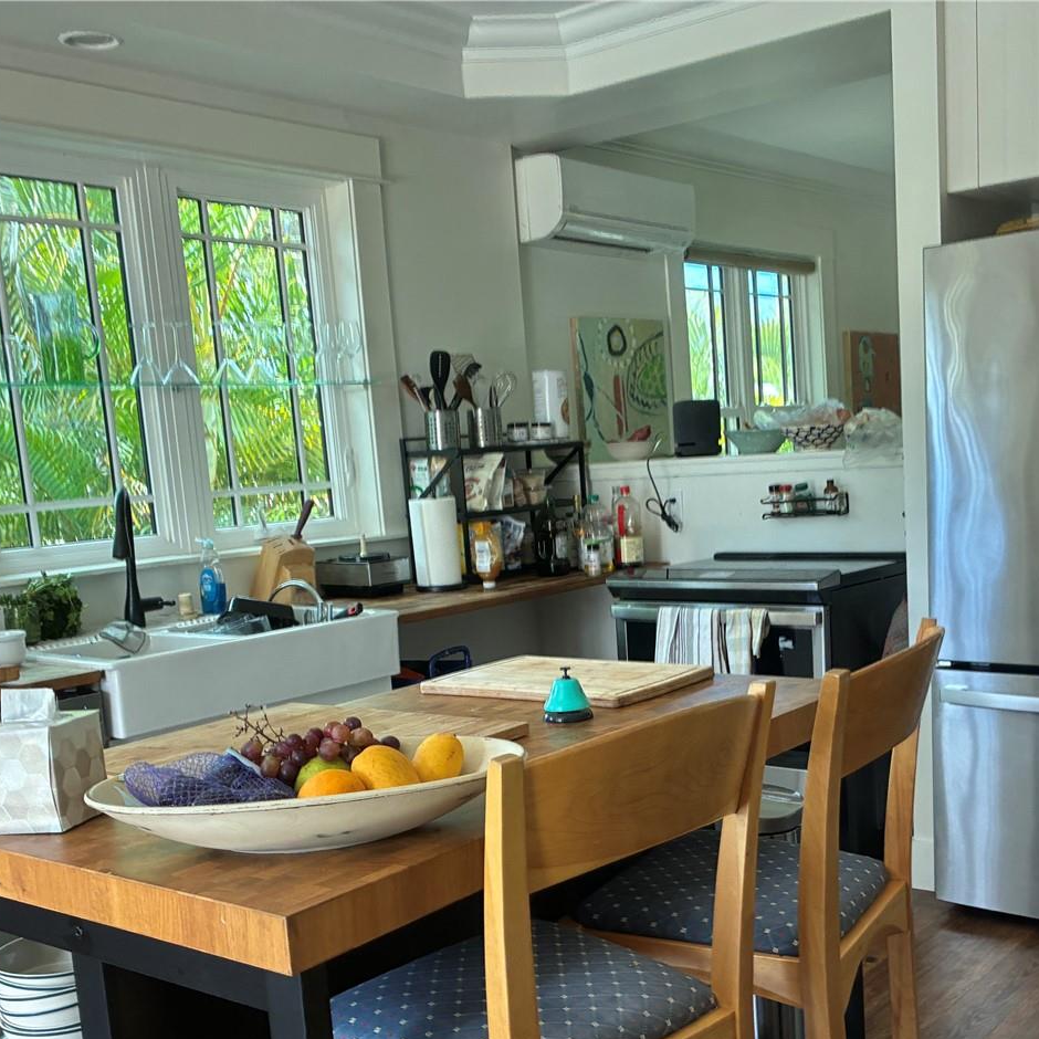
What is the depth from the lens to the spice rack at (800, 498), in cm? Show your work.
Edge pixels: (761, 501), (849, 496)
Real size across the view ≈ 30.2 cm
Size in pixels = √((849 - 761)² + (501 - 496)²) = 88 px
Focal length ≈ 1330 px
Depth = focal length · real size / size in pixels = 1330 · 30.2 / 88 = 456.4 cm
